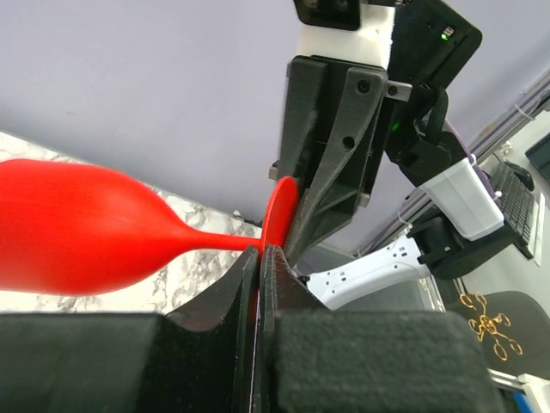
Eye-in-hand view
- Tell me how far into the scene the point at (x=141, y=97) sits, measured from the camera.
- 25.6 in
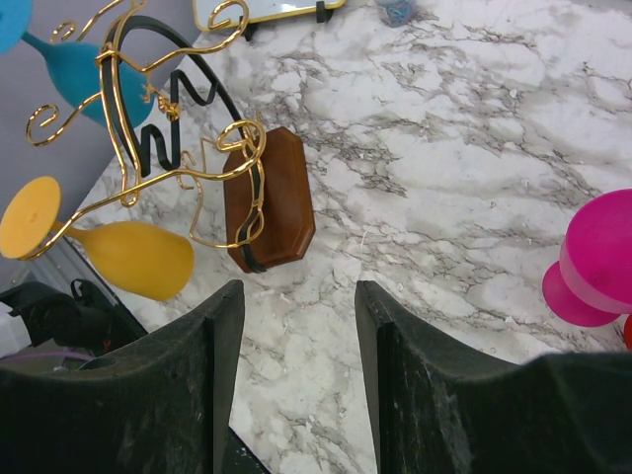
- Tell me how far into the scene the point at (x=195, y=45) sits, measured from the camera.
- 29.8 in
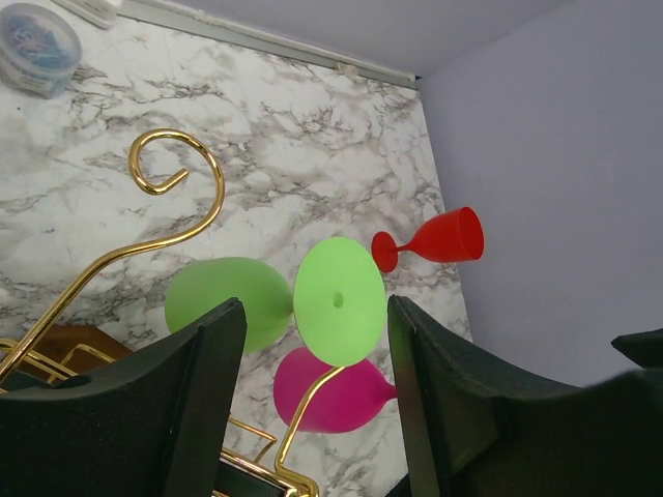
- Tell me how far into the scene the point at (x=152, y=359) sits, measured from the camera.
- 3.4 in
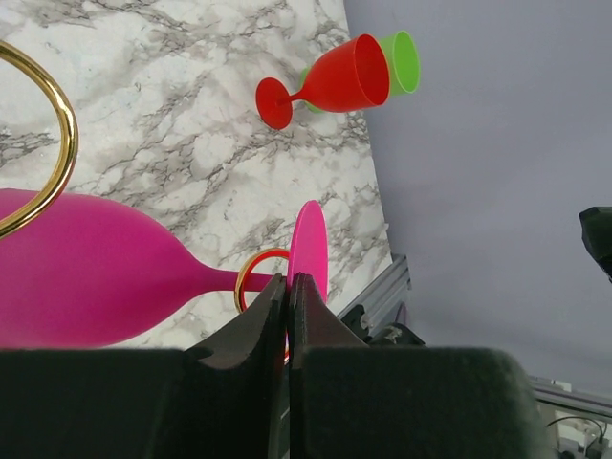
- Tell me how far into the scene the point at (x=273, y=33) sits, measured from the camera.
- 21.6 in
